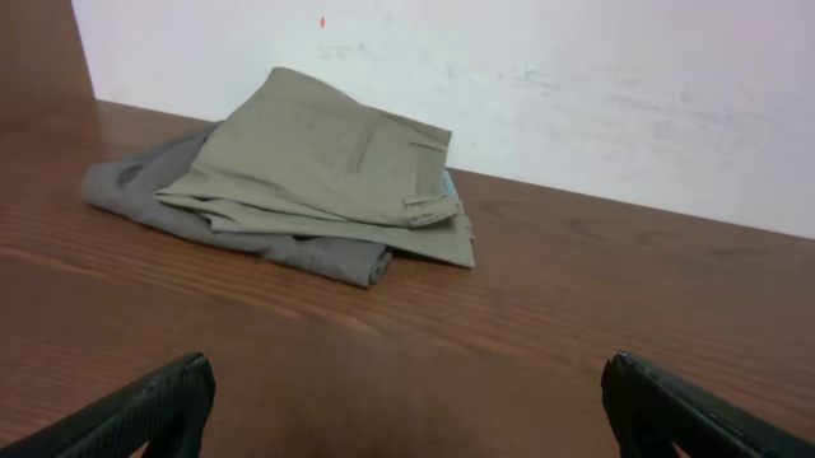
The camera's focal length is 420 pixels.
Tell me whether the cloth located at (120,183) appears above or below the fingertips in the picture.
In the picture, the cloth located at (120,183) is above the fingertips.
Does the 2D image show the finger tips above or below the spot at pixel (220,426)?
In the 2D image, the finger tips are above the spot at pixel (220,426).
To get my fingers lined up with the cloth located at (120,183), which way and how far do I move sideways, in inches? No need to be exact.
11 inches to the left, approximately.
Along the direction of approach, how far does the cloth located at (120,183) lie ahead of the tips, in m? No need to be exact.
It's 0.30 meters.
